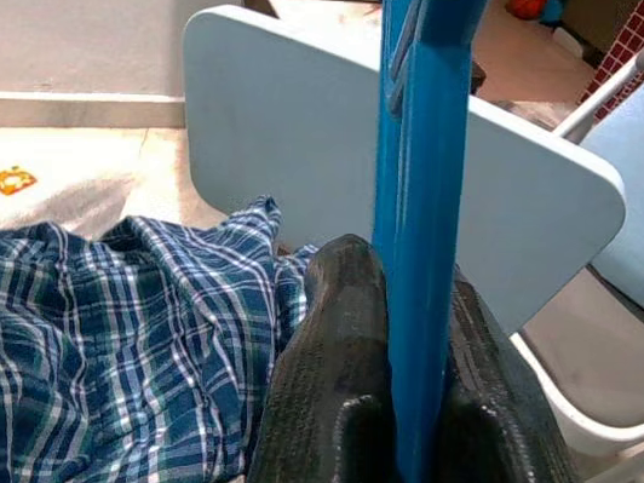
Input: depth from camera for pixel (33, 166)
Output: 1134 mm
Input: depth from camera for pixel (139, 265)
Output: 222 mm
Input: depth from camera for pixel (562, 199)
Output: 348 mm
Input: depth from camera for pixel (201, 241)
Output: 225 mm
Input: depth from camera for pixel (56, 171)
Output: 1138 mm
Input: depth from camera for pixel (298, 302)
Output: 188 mm
